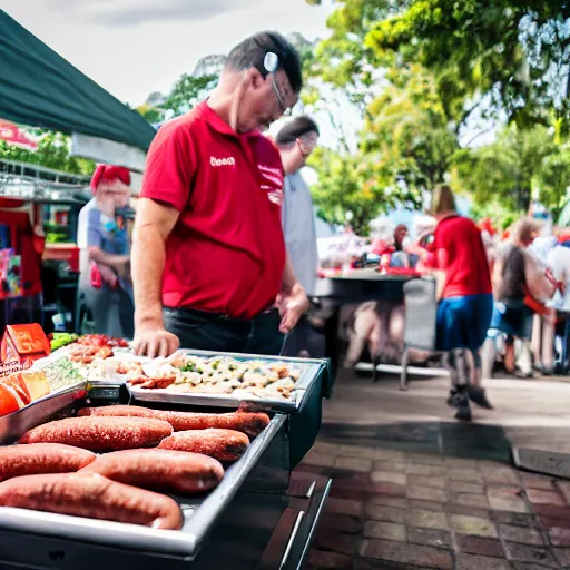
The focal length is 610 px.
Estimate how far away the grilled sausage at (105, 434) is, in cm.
129.5
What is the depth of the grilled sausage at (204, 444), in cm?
126.7
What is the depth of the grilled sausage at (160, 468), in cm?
110.7
